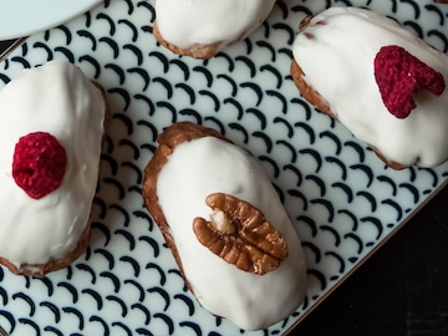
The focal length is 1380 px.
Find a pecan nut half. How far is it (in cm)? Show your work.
Location: (240, 234)
Opposite edges: (205, 202), (280, 263)
Size in the image = √((280 - 205)² + (263 - 202)²) = 97 px
Physical size ≈ 3.3 cm
Depth = focal length · physical size / size in the image = 1380 · 3.3 / 97 = 46.9 cm
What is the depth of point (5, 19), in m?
0.474
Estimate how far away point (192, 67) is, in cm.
50.9
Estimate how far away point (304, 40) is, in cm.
49.8
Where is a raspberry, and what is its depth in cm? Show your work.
Location: (403, 79)
Opposite edges: (376, 55), (438, 96)
Size in the image = √((438 - 376)² + (96 - 55)²) = 74 px
Physical size ≈ 2.6 cm
Depth = focal length · physical size / size in the image = 1380 · 2.6 / 74 = 48.5 cm
